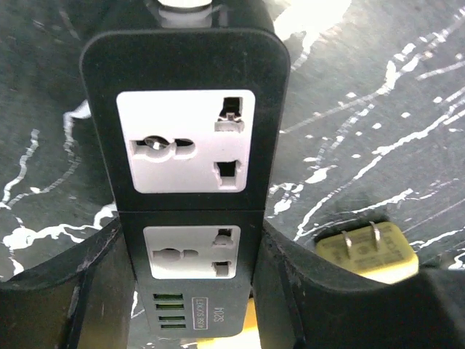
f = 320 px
To grasp the white power strip located at x=187, y=127, the gripper must open about 3.4 centimeters.
